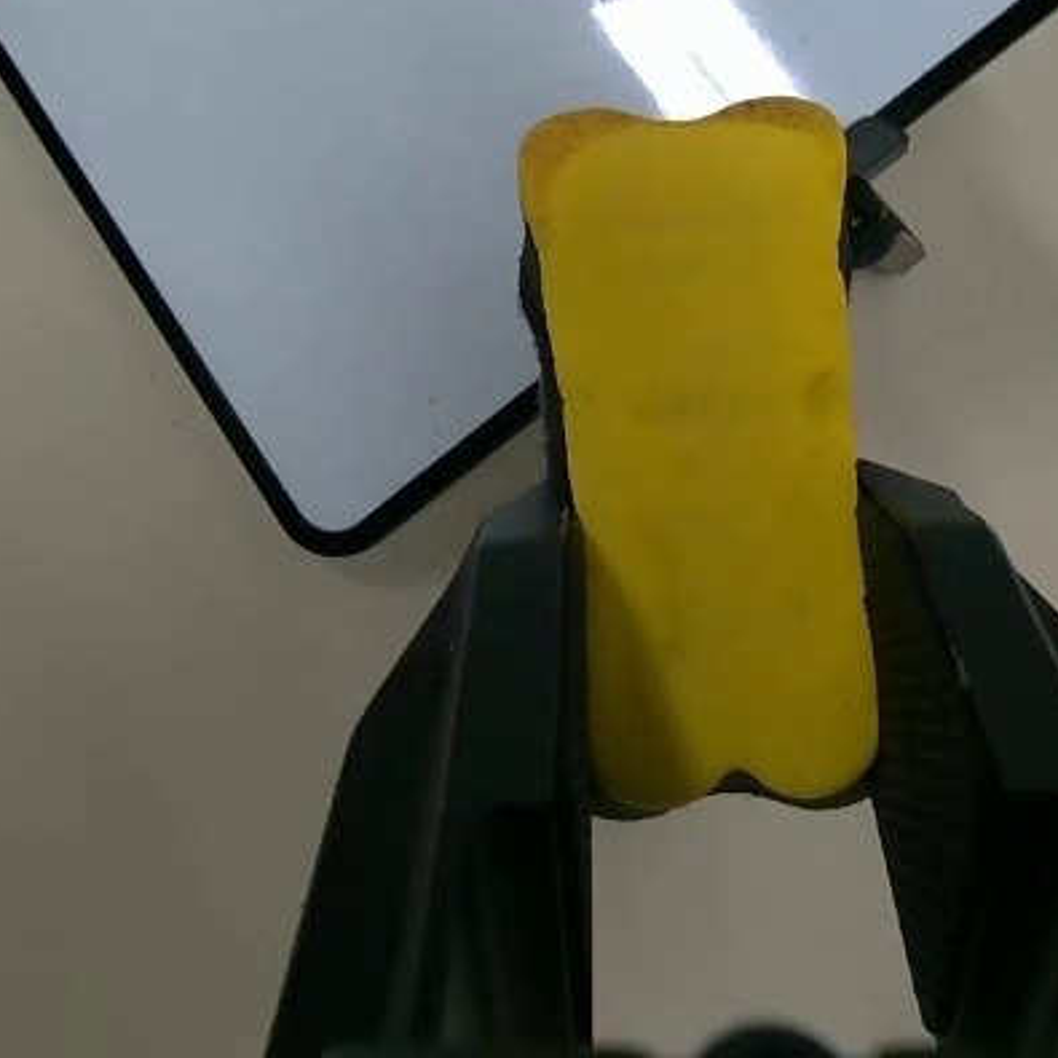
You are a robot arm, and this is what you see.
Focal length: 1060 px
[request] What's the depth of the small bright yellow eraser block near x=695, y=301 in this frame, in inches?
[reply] 3.5
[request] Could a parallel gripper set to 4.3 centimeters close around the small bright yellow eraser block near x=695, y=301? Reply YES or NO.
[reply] YES.
